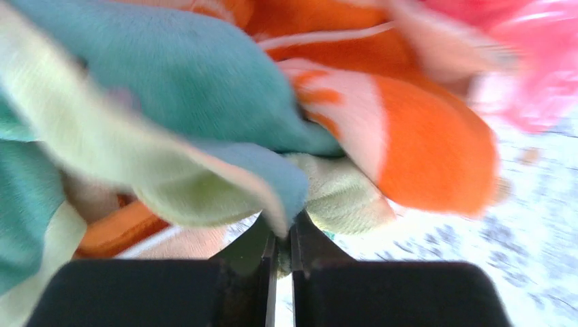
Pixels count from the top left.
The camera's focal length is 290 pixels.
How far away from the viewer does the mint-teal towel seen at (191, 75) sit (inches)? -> 5.0 inches
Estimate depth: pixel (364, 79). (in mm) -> 153 millimetres
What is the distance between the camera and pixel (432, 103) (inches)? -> 5.7 inches
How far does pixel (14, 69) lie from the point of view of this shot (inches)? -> 4.4 inches
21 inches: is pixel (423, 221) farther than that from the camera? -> No
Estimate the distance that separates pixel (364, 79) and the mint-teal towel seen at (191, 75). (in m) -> 0.086 metres
